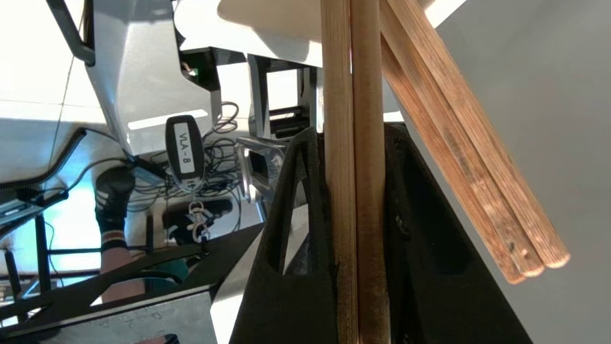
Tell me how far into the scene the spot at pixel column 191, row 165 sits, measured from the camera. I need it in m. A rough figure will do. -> approx. 0.32 m
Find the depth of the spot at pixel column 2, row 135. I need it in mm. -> approx. 960 mm
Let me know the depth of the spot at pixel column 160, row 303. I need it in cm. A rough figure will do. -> approx. 28 cm
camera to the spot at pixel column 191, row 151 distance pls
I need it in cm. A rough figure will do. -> approx. 32 cm
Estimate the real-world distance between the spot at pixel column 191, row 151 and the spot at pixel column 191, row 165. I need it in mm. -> approx. 10 mm
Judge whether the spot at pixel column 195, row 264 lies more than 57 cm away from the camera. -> nope
